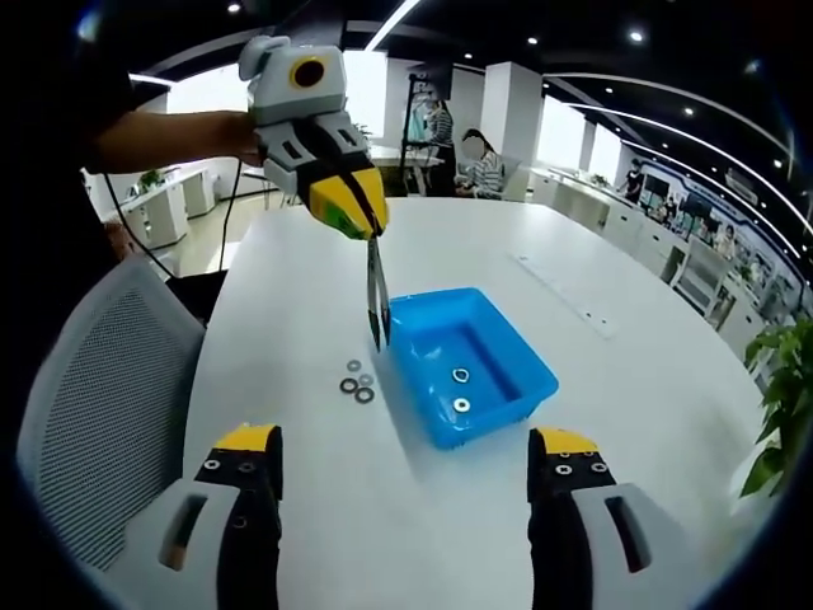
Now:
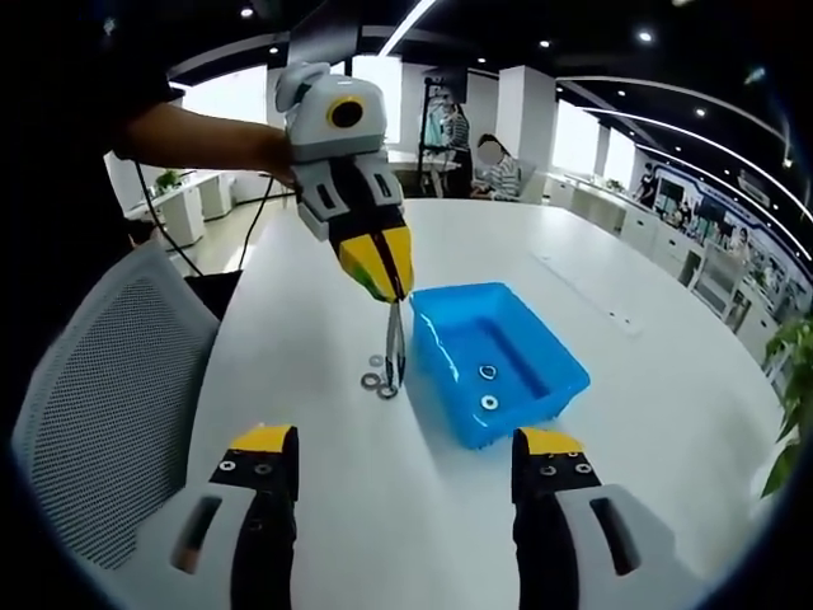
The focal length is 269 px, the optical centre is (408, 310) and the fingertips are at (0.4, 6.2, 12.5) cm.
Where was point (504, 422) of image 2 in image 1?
[476, 424]
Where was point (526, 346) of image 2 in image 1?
[499, 350]
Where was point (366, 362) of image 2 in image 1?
[344, 367]
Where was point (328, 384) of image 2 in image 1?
[308, 389]
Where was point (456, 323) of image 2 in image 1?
[432, 327]
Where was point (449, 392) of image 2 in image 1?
[423, 395]
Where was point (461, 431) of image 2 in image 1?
[435, 433]
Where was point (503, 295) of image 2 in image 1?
[477, 300]
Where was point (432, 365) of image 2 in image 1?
[407, 369]
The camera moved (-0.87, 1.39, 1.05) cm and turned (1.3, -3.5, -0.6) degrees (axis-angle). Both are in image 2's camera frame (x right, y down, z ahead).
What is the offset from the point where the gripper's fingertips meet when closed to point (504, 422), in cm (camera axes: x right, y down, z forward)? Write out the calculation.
Match in image 1: (476, 424)
Lens distortion: too large to triangulate
Depth ≈ 16.5 cm
Right of the camera ≈ 6.7 cm
Down from the camera ≈ 7.7 cm
Offset = (right, down, depth) - fingertips = (6.7, 7.7, 16.5) - (0.4, 6.2, 12.5) = (6.3, 1.5, 4.0) cm
Between the fingers? no
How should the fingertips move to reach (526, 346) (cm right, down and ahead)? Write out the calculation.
Match in image 1: (499, 350)
Lens distortion: small
With the camera's turn undone = (499, 350) rotated by (-1.3, 3.5, 0.6) degrees = (518, 358)
Shift in y = 358 - 346 = 12 px
Pixels from centre = 358 - 310 = 48 px
Depth = (focal length × move down - pixels from centre × move ahead) / shift = (269 × 1.39 - 48 × 1.05) / 12 = (373.91 - 50.4) / 12 = 323.51 / 12 = 27.0 cm
Right of the camera ≈ 12.8 cm
Down from the camera ≈ 3.9 cm
Offset = (right, down, depth) - fingertips = (12.8, 3.9, 27.0) - (0.4, 6.2, 12.5) = (12.4, -2.3, 14.5) cm
Between the fingers? no
